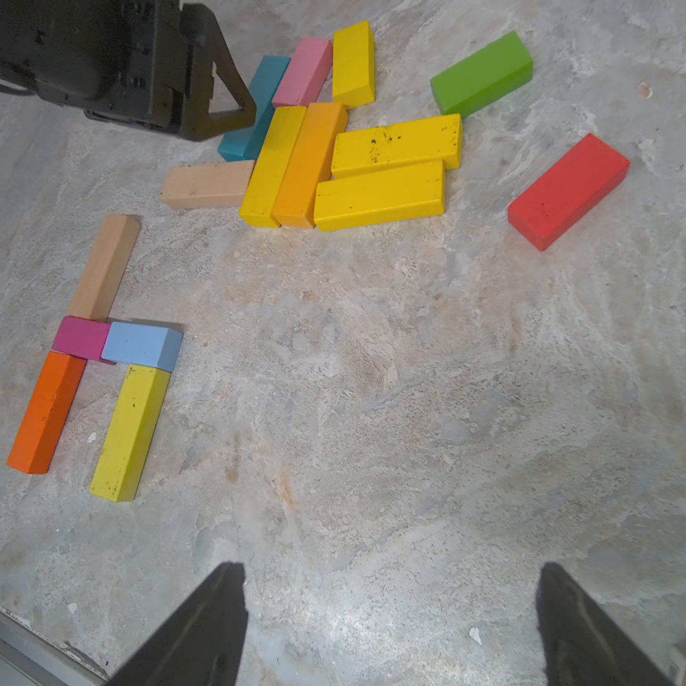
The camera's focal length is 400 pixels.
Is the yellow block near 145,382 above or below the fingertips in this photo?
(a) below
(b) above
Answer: b
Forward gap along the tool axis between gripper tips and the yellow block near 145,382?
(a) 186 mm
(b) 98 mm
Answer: a
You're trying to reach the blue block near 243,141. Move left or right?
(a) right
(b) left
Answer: b
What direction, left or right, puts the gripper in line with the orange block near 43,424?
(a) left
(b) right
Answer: a
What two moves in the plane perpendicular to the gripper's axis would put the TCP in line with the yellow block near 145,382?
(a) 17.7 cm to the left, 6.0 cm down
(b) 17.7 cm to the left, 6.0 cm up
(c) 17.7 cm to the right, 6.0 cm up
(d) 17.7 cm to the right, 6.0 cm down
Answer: a
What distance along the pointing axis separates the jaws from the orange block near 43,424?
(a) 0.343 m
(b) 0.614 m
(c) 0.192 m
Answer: c
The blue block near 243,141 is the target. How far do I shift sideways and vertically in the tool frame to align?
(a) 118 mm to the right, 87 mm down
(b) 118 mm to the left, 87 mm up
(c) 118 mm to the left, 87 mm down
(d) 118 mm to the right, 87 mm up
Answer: b
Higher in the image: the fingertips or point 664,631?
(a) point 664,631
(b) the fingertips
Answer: b
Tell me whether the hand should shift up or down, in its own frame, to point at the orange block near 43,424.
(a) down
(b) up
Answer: a
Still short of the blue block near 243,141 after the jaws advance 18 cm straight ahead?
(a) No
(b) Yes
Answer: b
